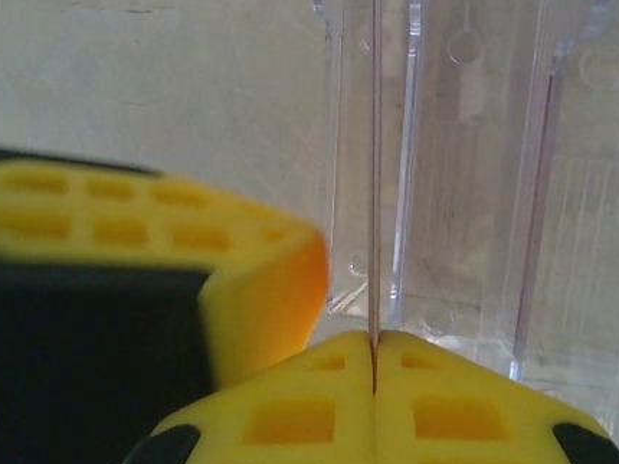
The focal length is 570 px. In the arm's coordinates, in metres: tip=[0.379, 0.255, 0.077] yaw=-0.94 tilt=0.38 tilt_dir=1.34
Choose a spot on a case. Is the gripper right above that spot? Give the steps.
Case: pixel (580, 162)
Where the gripper would land: (430, 242)
Offset right in the image ≈ 0.037 m
Offset up in the image ≈ 0.024 m
Image right, in the arm's axes = (cos(yaw), sin(yaw)) = (cos(-0.94), sin(-0.94)) = (0.590, -0.808)
Image up, in the arm's axes = (-sin(yaw), cos(yaw)) = (0.808, 0.590)
Move = offset right × image right + offset up × image up = 0.037 × (0.590, -0.808) + 0.024 × (0.808, 0.590) = (0.041, -0.016) m
Goal = tip + move = (0.379, 0.255) + (0.041, -0.016) = (0.420, 0.239) m
Distance to move = √(0.041² + (-0.016)²) = 0.044 m
Lined up (within 0.02 m)? 0.044 ≥ 0.02, so no
